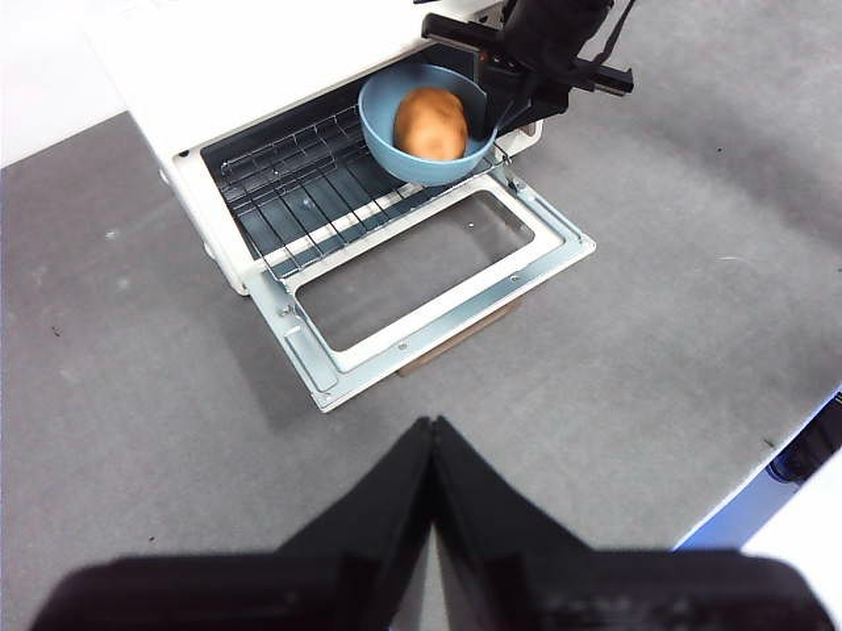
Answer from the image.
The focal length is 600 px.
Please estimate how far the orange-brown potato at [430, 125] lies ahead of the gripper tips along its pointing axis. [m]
Roughly 0.432 m ahead of the tips.
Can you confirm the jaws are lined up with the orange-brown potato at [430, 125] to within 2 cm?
No.
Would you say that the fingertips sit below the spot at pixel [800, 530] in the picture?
No.
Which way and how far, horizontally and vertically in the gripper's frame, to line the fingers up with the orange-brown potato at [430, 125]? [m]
It's 0.001 m to the left and 0.045 m up in the gripper's frame.
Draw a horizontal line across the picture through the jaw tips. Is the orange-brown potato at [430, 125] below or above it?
In the picture, the orange-brown potato at [430, 125] is above the jaw tips.
